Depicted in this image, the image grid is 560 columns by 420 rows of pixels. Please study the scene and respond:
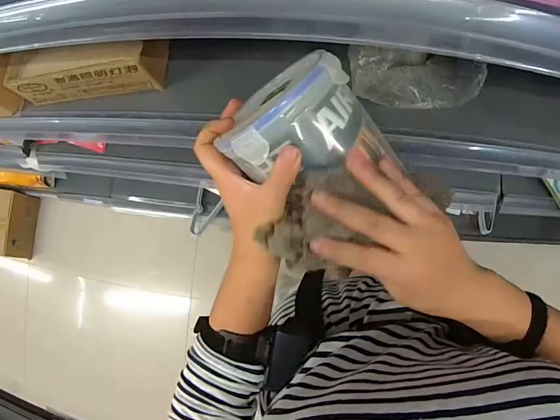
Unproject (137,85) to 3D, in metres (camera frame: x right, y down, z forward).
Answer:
(-0.209, -0.179, 0.541)

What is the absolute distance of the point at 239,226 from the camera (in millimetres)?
349

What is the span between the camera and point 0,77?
0.506 metres

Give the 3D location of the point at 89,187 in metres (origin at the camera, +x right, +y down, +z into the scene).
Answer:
(-0.681, -0.072, 1.329)

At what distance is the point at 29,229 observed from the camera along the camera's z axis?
1346 mm

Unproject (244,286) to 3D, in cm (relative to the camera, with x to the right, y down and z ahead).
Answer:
(-3.1, 6.7, 35.0)

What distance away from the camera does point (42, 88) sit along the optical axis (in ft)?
1.720

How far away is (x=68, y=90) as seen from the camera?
0.540 meters

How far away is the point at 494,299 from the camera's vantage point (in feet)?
1.000

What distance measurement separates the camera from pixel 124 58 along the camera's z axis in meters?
0.481

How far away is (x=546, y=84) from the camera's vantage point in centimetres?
47.4

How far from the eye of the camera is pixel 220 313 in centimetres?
36.0
